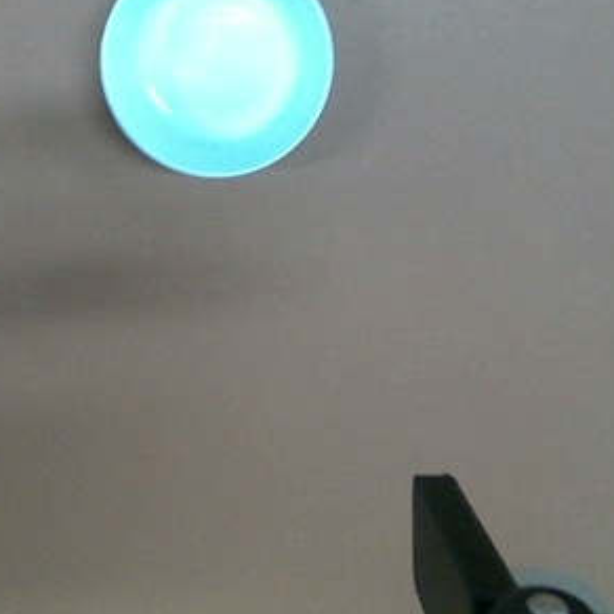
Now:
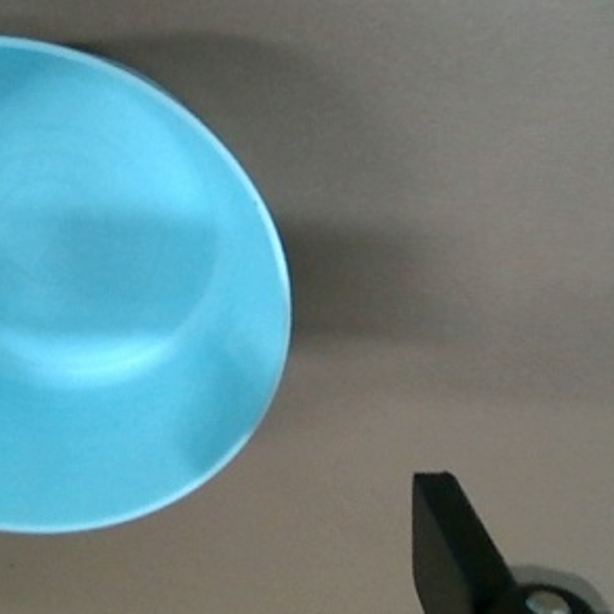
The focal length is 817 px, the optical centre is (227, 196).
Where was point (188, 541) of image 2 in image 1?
[307, 225]
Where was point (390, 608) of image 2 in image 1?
[420, 250]
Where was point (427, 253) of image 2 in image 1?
[394, 37]
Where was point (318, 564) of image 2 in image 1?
[377, 227]
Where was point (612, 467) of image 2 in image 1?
[512, 139]
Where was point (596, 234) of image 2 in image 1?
[469, 14]
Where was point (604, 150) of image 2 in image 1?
out of view
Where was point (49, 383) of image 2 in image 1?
[228, 134]
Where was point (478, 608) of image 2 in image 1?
on the gripper
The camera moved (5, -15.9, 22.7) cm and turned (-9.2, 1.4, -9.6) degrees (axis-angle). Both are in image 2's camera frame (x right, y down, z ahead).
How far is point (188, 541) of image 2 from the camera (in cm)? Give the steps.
Match in image 1: (307, 225)
Lens distortion: small
With the camera's turn undone = (307, 225) rotated by (9.2, -1.4, 9.6) degrees = (292, 105)
Shift in y = 105 − 541 = -436 px
Pixels from centre = 105 − 196 = -91 px
Depth = (focal length × move down − pixels from centre × move ahead) / shift = (817 × (-15.9) − (-91) × 22.7) / (-436) = (-12990.3 − (-2065.7)) / (-436) = -10924.6 / (-436) = 25.1 cm
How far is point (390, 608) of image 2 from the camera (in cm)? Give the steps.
Match in image 1: (420, 250)
Lens distortion: small
With the camera's turn undone = (420, 250) rotated by (9.2, -1.4, 9.6) degrees = (398, 149)
Shift in y = 149 − 608 = -459 px
Pixels from centre = 149 − 196 = -47 px
Depth = (focal length × move down − pixels from centre × move ahead) / shift = (817 × (-15.9) − (-47) × 22.7) / (-459) = (-12990.3 − (-1066.9)) / (-459) = -11923.4 / (-459) = 26.0 cm
